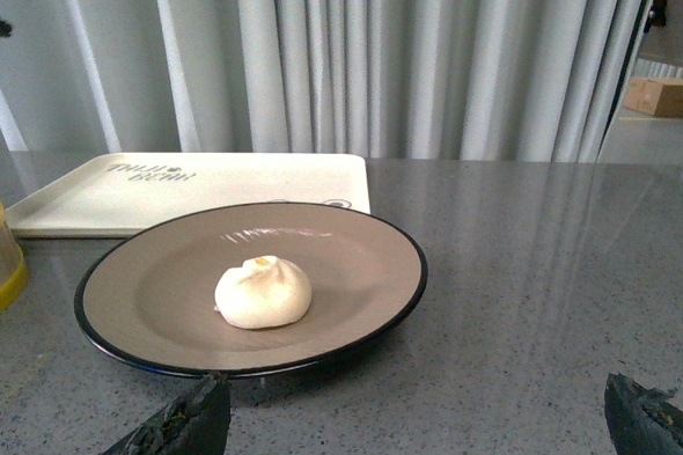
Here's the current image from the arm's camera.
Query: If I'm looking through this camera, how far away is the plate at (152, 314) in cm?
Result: 28.7cm
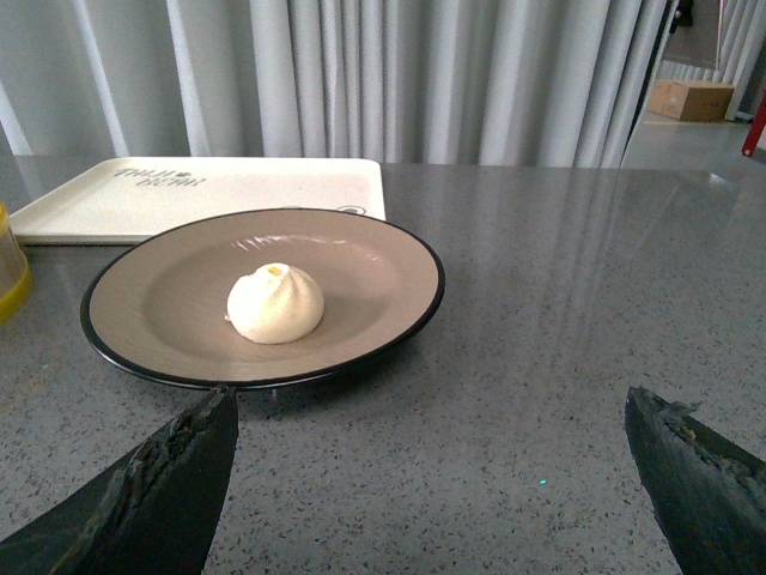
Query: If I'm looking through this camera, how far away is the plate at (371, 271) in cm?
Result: 35.1cm
